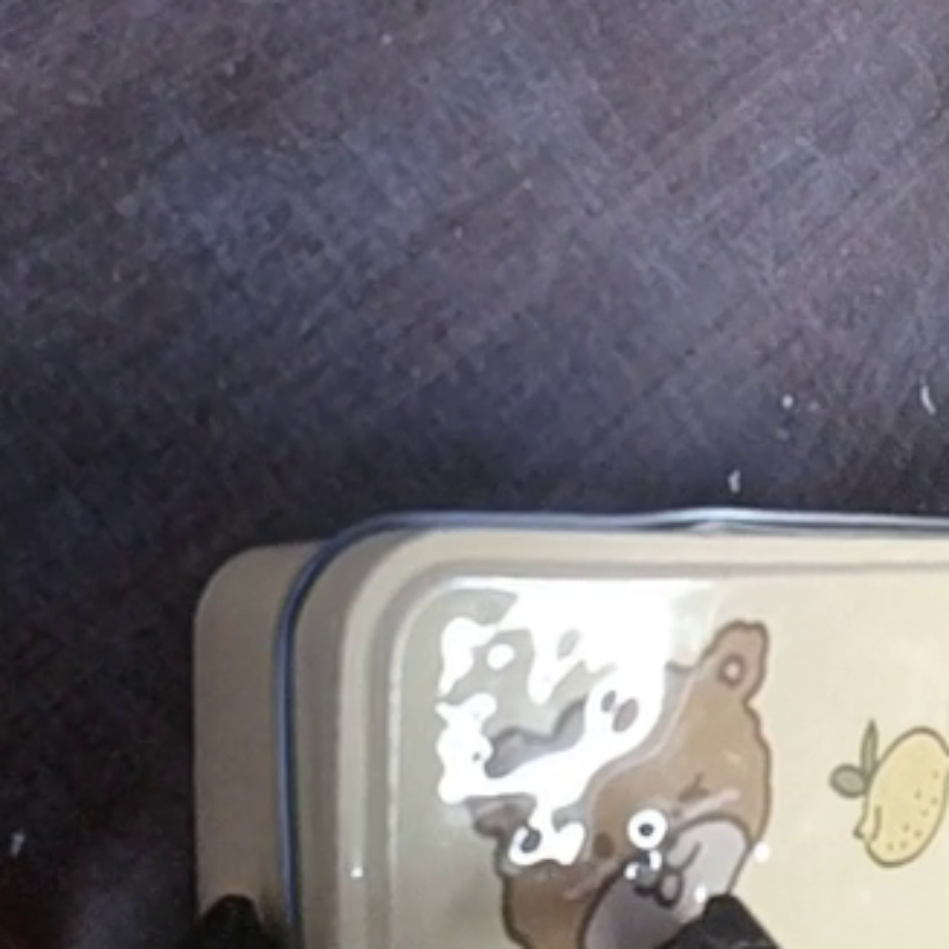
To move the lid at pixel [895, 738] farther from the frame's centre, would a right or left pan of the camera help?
left
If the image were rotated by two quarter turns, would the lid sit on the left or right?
left
